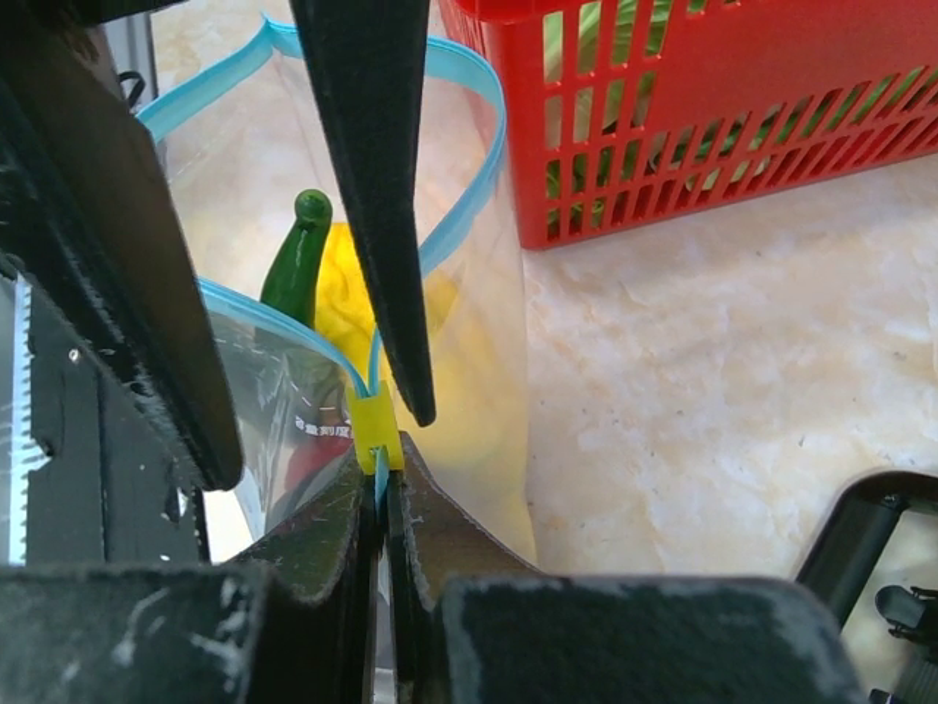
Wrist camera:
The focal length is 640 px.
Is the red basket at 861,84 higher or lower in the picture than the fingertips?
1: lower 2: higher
2
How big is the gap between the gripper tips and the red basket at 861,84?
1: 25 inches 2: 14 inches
2
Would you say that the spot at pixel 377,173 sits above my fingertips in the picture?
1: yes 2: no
1
